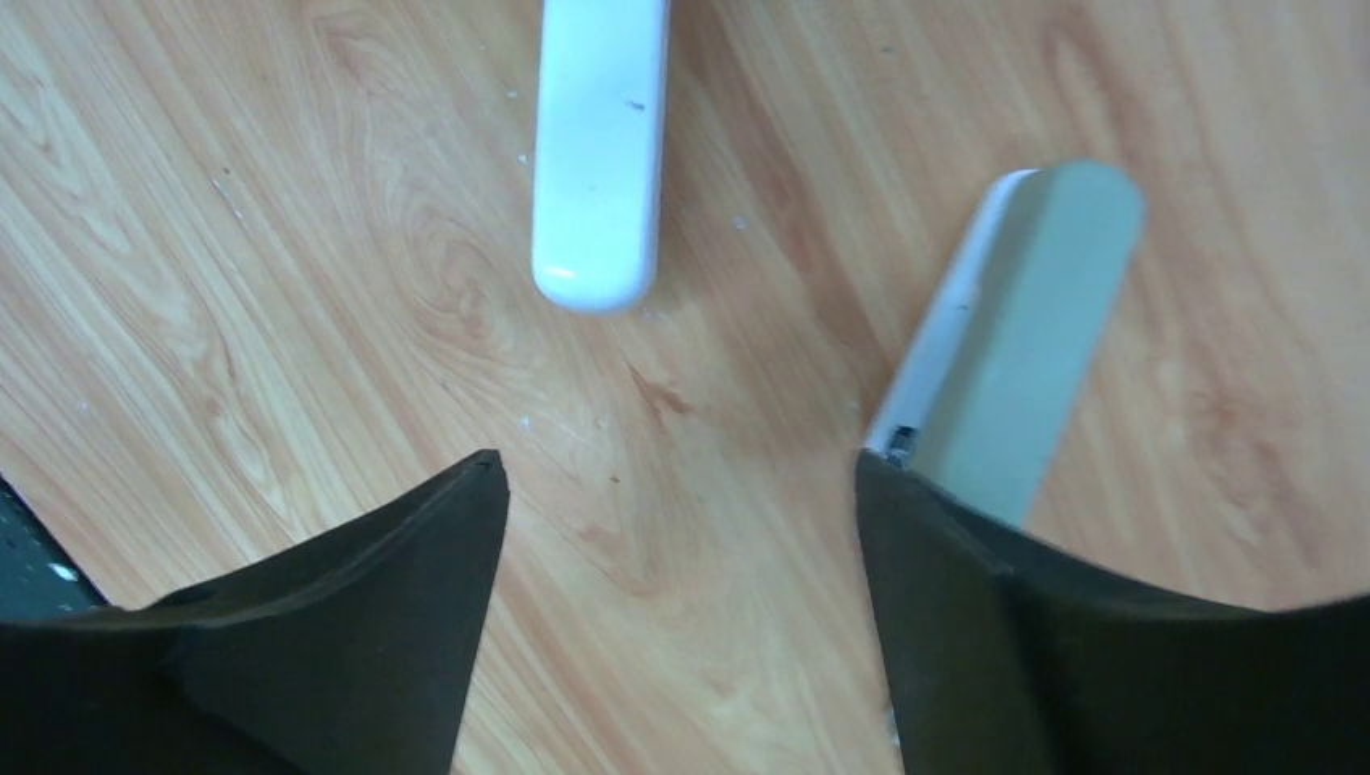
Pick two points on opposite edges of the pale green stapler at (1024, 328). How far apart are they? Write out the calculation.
True size ~ 4.9 cm
Endpoints: (938, 287), (1090, 360)
Size in the image = sqrt((1090 - 938)**2 + (360 - 287)**2) = 169 px
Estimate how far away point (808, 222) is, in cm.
21.1
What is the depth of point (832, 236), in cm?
21.2
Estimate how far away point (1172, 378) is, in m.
0.225
